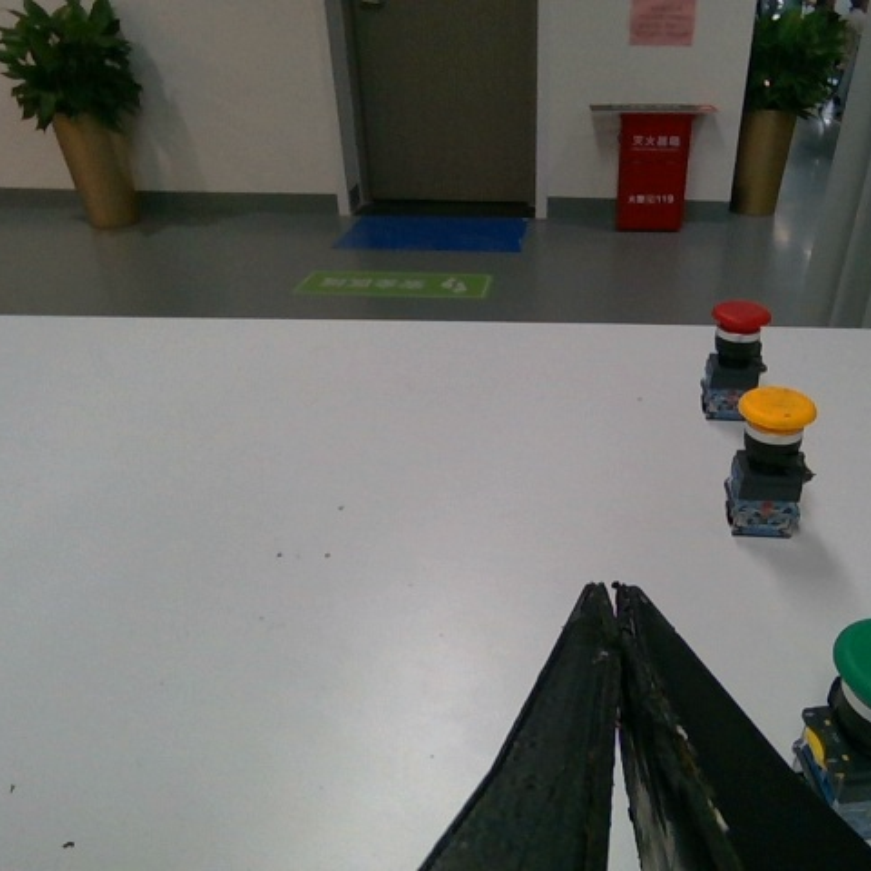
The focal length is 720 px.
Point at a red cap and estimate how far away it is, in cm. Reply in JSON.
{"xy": [739, 316], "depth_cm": 46.0}
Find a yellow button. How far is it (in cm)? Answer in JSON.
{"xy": [775, 409], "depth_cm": 35.2}
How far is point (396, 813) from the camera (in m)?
0.254
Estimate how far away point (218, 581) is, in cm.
35.6
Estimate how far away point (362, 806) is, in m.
0.256
